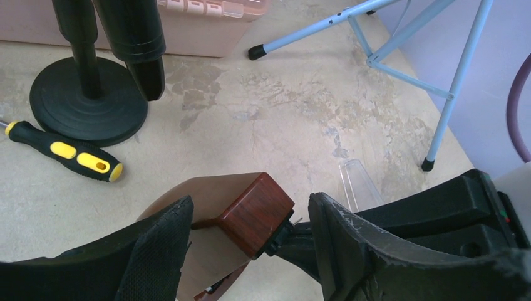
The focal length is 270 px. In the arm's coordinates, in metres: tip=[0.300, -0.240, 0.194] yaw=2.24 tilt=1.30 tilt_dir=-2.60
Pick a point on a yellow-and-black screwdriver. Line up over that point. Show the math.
Yellow-and-black screwdriver: at (87, 160)
Where the gripper would land: (255, 198)
Gap right in the image ≈ -0.112 m
Gap up in the image ≈ 0.061 m
Image right, in the arm's axes = (cos(yaw), sin(yaw)) = (cos(2.24), sin(2.24)) = (-0.620, 0.784)
Image up, in the arm's axes = (-sin(yaw), cos(yaw)) = (-0.784, -0.620)
Move = gap right * image right + gap up * image up = -0.112 * (-0.620, 0.784) + 0.061 * (-0.784, -0.620) = (0.022, -0.126) m
Target = tip + move = (0.300, -0.240) + (0.022, -0.126) = (0.322, -0.366) m
Distance to move = sqrt(0.022^2 + (-0.126)^2) = 0.128 m
Lined up before moving (within 0.02 m)? 0.128 >= 0.02, so no
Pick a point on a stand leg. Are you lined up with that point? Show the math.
Stand leg: at (443, 123)
Where the gripper would land: (255, 198)
Gap right in the image ≈ 0.381 m
Gap up in the image ≈ 0.200 m
Image right, in the arm's axes = (cos(yaw), sin(yaw)) = (cos(2.24), sin(2.24)) = (-0.620, 0.784)
Image up, in the arm's axes = (-sin(yaw), cos(yaw)) = (-0.784, -0.620)
Move = gap right * image right + gap up * image up = 0.381 * (-0.620, 0.784) + 0.200 * (-0.784, -0.620) = (-0.393, 0.175) m
Target = tip + move = (0.300, -0.240) + (-0.393, 0.175) = (-0.093, -0.065) m
Distance to move = sqrt((-0.393)^2 + 0.175^2) = 0.430 m
Lined up (within 0.02 m)? 0.430 >= 0.02, so no
